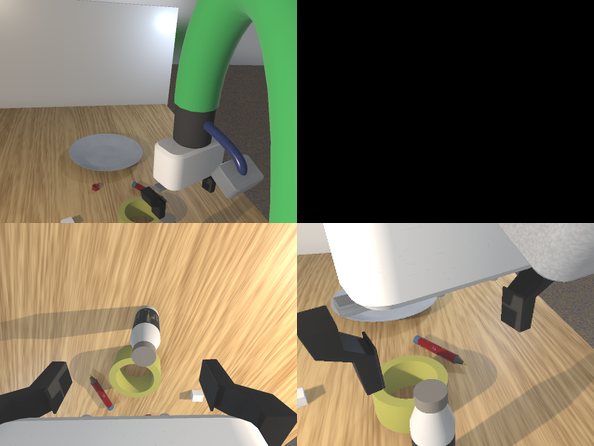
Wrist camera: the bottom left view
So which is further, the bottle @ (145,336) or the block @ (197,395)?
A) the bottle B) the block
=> B
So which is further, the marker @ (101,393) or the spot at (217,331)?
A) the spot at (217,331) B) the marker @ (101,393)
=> B
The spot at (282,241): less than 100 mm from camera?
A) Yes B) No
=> B
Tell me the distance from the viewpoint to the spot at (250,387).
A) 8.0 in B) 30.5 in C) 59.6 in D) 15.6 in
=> D
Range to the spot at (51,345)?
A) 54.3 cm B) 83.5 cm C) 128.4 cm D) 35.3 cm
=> D
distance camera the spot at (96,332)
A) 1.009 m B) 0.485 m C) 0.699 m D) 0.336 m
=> D
